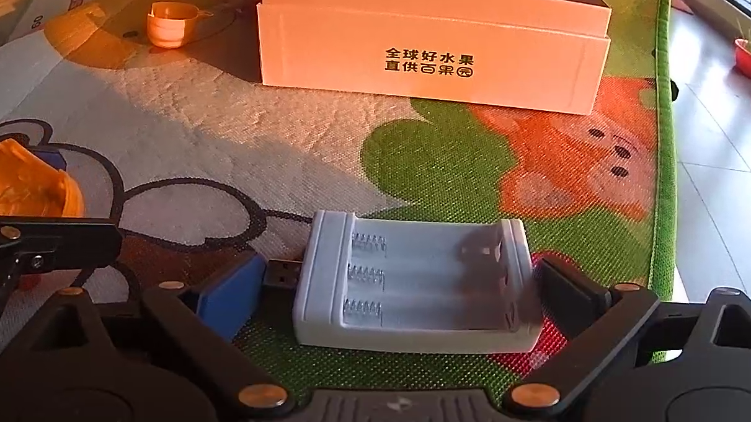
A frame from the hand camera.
> Locate the white battery charger and estimate the distance from the camera (centimetres).
412,290, 13cm
